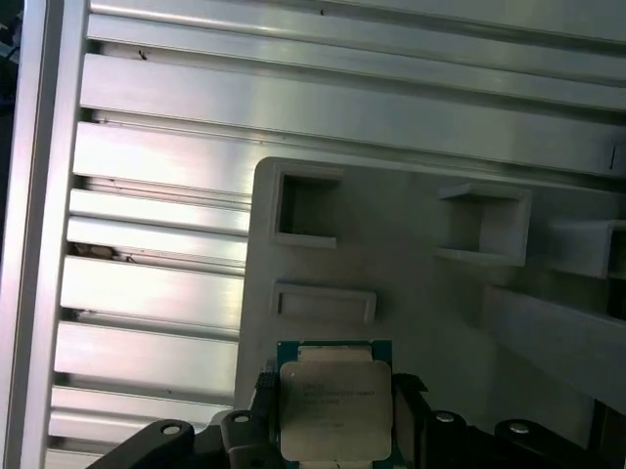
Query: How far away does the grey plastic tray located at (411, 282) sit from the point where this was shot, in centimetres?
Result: 22.6 centimetres.
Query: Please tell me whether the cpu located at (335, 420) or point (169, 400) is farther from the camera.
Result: Point (169, 400).
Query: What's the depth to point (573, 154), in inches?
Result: 9.1 inches.
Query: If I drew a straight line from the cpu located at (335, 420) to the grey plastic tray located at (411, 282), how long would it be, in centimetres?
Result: 10.1 centimetres.
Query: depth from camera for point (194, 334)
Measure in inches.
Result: 9.1 inches.
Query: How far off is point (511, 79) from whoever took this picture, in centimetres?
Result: 22.8 centimetres.
